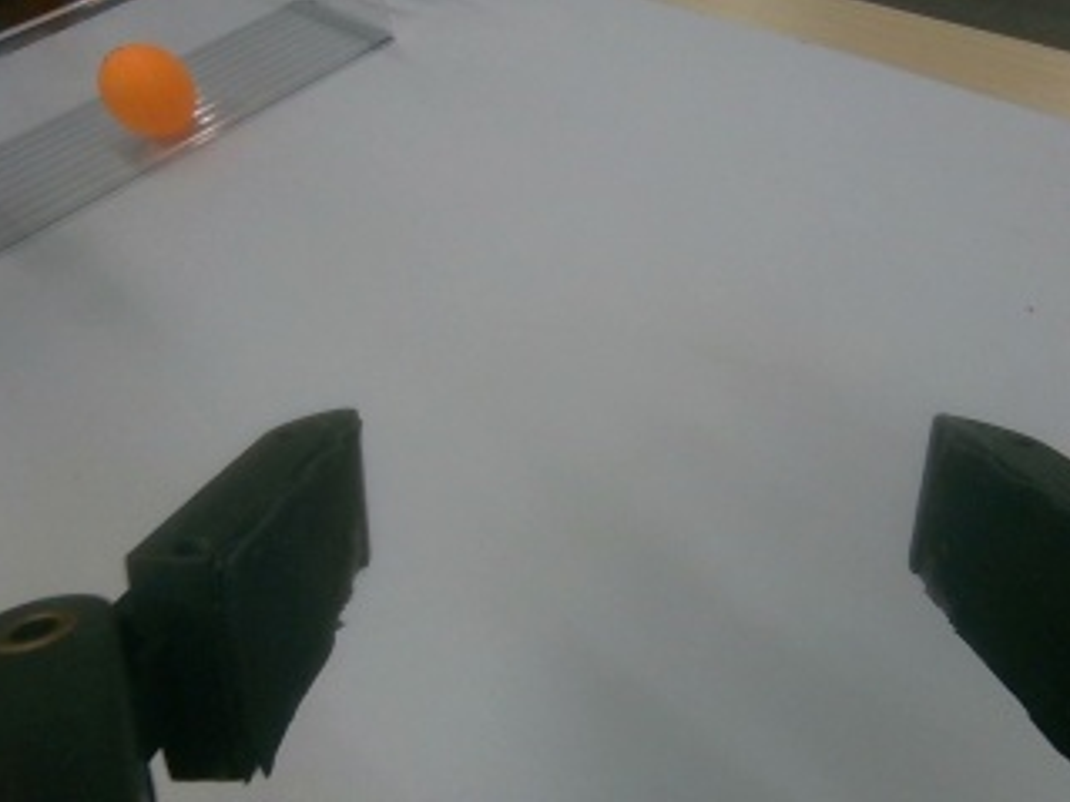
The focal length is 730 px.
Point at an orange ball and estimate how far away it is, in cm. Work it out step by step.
Pixel: (145, 82)
Opposite edges: (129, 129), (167, 54)
Span in the image = √((167 − 129)² + (129 − 54)²) = 84 px
Actual span ≈ 3.9 cm
Depth = focal length × actual span / span in the image = 730 × 3.9 / 84 = 33.9 cm
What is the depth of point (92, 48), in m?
0.426
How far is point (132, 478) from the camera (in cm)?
23.4
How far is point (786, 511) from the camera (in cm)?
20.6
